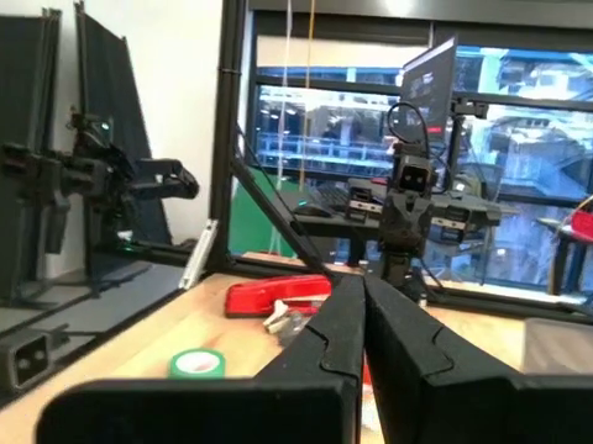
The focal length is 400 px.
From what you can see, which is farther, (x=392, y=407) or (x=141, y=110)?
(x=141, y=110)

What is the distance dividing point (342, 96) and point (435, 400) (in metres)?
3.840

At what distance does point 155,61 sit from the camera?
11.124ft

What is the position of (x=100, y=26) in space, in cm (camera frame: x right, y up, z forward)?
(-135.6, 136.4, 286.5)

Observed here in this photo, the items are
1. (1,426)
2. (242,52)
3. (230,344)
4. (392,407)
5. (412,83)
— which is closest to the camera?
(392,407)

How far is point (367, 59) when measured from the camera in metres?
3.576

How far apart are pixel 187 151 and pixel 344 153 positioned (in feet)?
4.642

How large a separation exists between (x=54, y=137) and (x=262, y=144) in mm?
1744

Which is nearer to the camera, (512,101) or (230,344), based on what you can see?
(230,344)

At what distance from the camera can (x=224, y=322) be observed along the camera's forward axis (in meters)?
0.617

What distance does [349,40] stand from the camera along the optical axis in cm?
359.3

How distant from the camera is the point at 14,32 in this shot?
2.596 metres

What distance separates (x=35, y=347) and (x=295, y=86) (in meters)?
3.644

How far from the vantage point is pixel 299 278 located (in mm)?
678

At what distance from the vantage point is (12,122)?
2638 mm

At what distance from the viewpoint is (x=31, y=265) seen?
292.0cm

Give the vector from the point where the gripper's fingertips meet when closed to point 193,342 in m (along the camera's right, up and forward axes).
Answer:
(-0.157, -0.144, 0.439)

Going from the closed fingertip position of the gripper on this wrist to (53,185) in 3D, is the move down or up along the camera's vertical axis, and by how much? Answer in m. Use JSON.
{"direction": "up", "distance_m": 0.082}

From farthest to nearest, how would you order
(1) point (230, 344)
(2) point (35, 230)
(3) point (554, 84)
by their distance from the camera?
1. (3) point (554, 84)
2. (2) point (35, 230)
3. (1) point (230, 344)

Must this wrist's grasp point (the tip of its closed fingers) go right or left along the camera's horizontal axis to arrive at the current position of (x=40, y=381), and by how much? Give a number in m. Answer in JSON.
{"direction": "left", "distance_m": 0.288}

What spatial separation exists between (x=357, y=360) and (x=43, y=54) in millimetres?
3155

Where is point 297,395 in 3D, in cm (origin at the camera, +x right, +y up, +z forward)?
(0.0, -1.5, 3.4)

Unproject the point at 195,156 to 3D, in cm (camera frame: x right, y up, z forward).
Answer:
(-85.8, 57.0, 350.7)

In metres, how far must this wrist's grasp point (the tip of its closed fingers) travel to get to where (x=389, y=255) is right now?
0.663

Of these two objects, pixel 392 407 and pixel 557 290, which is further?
pixel 557 290

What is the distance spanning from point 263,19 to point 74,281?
2.826 m

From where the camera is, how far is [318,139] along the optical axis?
12.424 feet
